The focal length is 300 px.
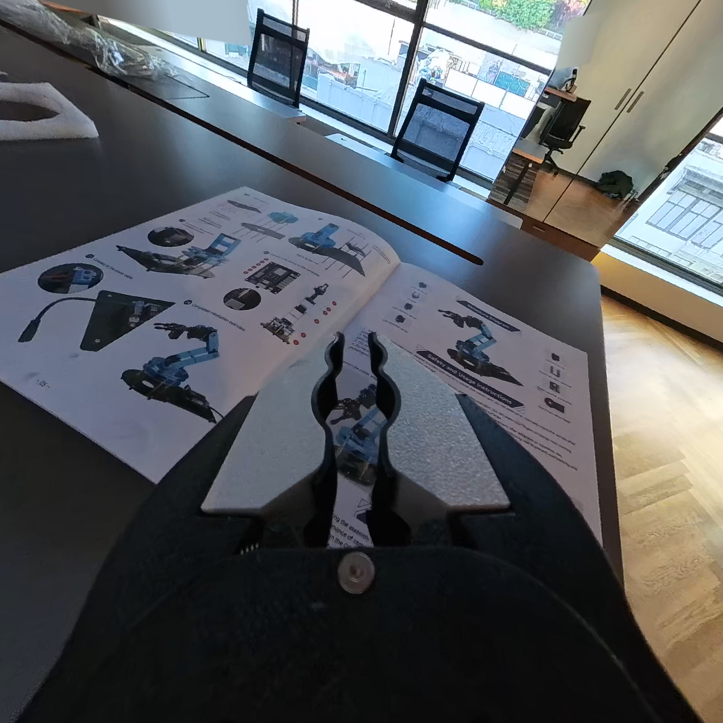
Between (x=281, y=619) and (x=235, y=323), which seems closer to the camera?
(x=281, y=619)

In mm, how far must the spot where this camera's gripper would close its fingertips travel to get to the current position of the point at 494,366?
159

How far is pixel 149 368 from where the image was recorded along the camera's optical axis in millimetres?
171

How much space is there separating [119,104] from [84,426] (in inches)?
20.06

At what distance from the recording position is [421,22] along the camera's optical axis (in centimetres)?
250.7

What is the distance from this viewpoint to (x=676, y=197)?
244.2cm

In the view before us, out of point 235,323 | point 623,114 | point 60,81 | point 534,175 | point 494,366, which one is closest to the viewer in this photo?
point 235,323

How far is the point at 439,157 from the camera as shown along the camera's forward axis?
200.4cm

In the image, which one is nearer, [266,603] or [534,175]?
[266,603]

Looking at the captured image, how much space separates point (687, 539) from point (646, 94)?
2.445 meters

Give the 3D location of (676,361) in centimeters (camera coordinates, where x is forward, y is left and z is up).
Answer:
(240.6, -249.5, 0.1)

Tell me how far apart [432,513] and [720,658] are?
2.014 m

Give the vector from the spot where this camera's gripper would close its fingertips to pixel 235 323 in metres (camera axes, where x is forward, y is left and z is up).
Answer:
(0.051, 0.083, 0.013)

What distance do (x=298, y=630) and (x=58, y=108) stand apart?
56.5 centimetres

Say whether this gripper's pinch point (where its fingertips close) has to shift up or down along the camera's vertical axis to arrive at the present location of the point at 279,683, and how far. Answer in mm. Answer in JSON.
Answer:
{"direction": "down", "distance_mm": 55}

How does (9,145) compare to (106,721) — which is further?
(9,145)

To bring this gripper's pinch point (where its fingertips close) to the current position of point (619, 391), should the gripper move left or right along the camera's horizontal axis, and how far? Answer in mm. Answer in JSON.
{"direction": "right", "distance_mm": 1682}

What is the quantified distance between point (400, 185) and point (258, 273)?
0.344 metres

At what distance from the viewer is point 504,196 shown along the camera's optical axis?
242.5 cm

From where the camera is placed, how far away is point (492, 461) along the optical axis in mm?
74

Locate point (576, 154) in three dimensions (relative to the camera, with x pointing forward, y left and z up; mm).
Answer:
(2093, -1482, 1430)

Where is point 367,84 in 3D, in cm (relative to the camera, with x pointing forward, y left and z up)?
(295.1, -6.0, 269.1)

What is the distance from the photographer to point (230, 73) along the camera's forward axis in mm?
3319

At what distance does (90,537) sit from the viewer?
0.129 m

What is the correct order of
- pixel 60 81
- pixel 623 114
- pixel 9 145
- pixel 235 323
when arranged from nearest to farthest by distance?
pixel 235 323 → pixel 9 145 → pixel 60 81 → pixel 623 114

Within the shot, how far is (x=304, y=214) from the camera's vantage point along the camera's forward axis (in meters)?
0.329

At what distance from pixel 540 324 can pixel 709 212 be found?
3502mm
